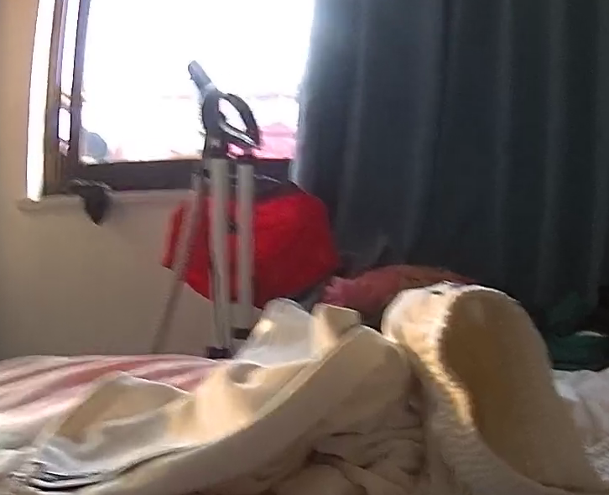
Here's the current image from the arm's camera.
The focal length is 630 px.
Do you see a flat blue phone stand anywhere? No.
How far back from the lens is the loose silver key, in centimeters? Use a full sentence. I can't see the loose silver key here.
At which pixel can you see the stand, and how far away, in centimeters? (225, 221), 128.6 centimetres
